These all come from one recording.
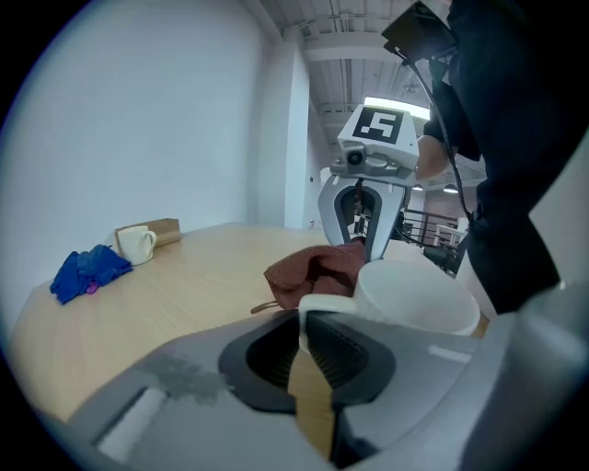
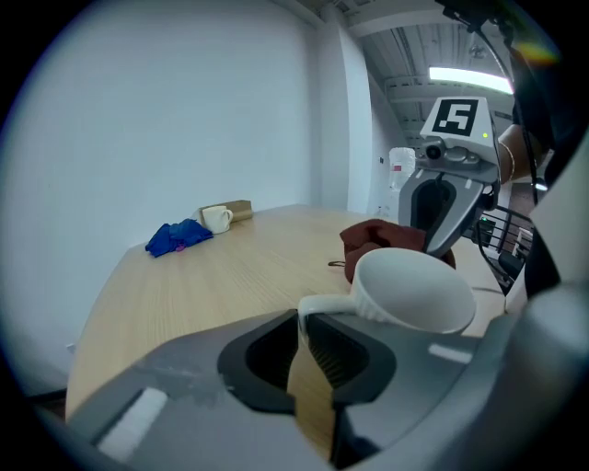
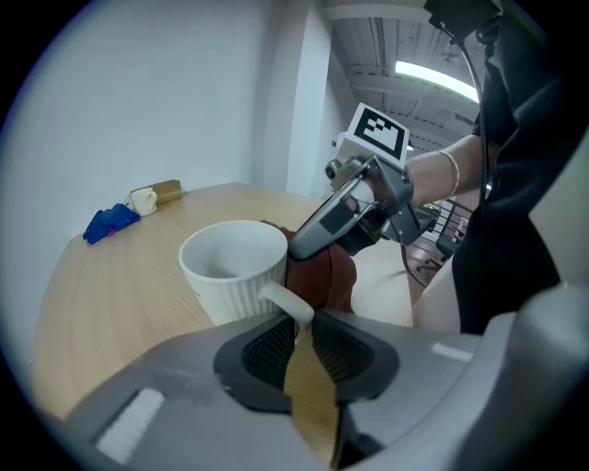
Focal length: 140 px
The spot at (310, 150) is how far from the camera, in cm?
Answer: 118.4 centimetres
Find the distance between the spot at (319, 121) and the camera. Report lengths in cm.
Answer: 110.6 centimetres
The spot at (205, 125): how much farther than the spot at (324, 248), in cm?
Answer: 43.4 centimetres
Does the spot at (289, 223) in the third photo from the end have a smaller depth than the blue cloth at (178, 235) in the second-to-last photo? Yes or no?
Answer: No
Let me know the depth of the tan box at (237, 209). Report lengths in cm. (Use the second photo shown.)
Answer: 59.3 centimetres
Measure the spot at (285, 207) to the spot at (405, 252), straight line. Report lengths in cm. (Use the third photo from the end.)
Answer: 85.5 centimetres
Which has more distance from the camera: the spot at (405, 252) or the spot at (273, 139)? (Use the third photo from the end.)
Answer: The spot at (273, 139)
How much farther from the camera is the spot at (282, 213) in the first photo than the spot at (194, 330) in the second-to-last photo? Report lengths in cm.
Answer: 94.8 centimetres
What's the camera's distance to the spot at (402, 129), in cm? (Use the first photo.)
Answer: 10.6 centimetres
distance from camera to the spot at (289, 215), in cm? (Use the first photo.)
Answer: 116.3 centimetres
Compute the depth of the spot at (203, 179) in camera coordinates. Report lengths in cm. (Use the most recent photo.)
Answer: 70.8 centimetres
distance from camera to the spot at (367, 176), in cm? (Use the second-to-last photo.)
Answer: 118.6 centimetres
